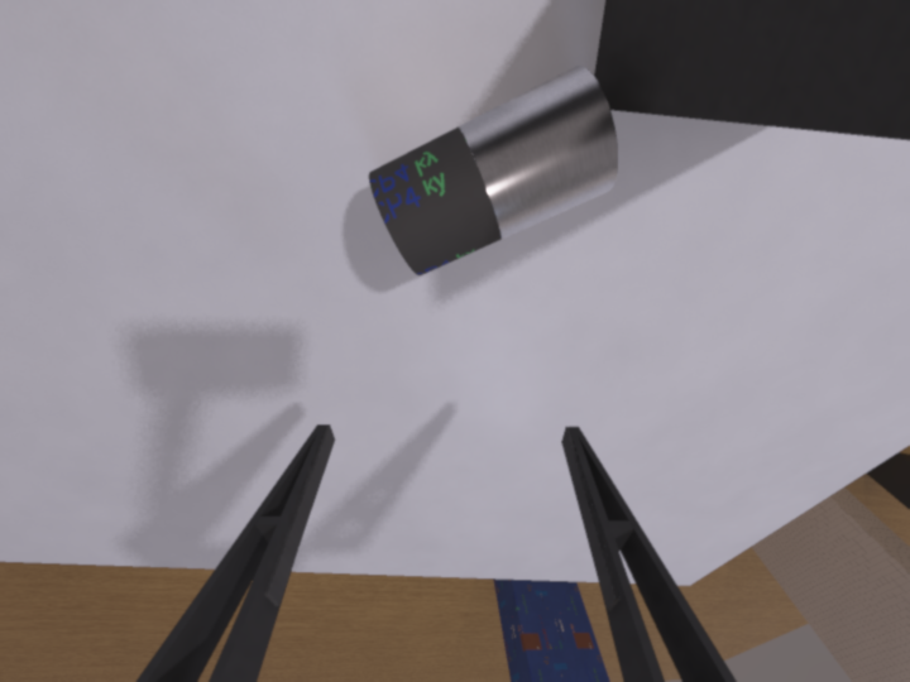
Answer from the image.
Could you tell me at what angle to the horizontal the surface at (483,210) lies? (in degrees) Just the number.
6
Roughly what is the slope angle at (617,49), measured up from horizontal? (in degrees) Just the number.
90
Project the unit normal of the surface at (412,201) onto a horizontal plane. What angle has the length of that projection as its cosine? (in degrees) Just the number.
62
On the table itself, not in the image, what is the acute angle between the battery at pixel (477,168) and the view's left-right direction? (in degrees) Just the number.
23
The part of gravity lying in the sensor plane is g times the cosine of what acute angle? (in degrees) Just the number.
54
